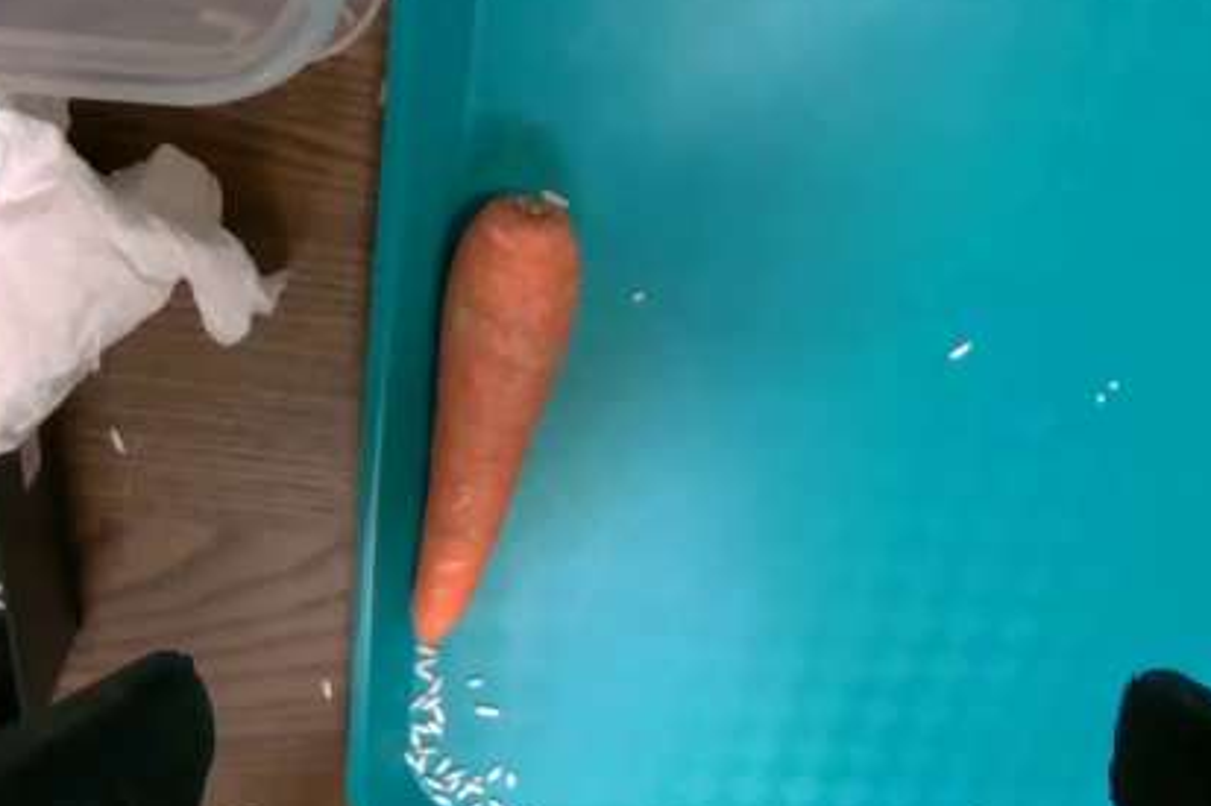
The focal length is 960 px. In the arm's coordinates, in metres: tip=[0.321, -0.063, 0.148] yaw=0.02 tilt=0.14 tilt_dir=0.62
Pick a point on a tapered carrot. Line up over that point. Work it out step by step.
Tapered carrot: pixel (517, 279)
Spot straight below the gripper: (589, 277)
Error right in the picture ≈ -0.017 m
Error up in the picture ≈ 0.008 m
Picture right, in the arm's axes = (cos(yaw), sin(yaw)) = (cos(0.02), sin(0.02)) = (1.000, 0.020)
Picture up, in the arm's axes = (-sin(yaw), cos(yaw)) = (-0.020, 1.000)
Move = error right · picture right + error up · picture up = -0.017 · (1.000, 0.020) + 0.008 · (-0.020, 1.000) = (-0.017, 0.008) m
New position = tip + move = (0.321, -0.063) + (-0.017, 0.008) = (0.304, -0.055) m
Distance to move = √((-0.017)² + 0.008²) = 0.019 m
Lined up already (within 0.02 m)? 0.019 < 0.02, so yes
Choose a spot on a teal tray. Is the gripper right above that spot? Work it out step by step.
Teal tray: pixel (998, 115)
Spot straight below the gripper: (589, 277)
Error right in the picture ≈ 0.100 m
Error up in the picture ≈ 0.040 m
Picture right, in the arm's axes = (cos(yaw), sin(yaw)) = (cos(0.02), sin(0.02)) = (1.000, 0.020)
Picture up, in the arm's axes = (-sin(yaw), cos(yaw)) = (-0.020, 1.000)
Move = error right · picture right + error up · picture up = 0.100 · (1.000, 0.020) + 0.040 · (-0.020, 1.000) = (0.099, 0.042) m
New position = tip + move = (0.321, -0.063) + (0.099, 0.042) = (0.420, -0.021) m
Distance to move = √(0.099² + 0.042²) = 0.108 m
Lined up (within 0.02 m)? 0.108 ≥ 0.02, so no
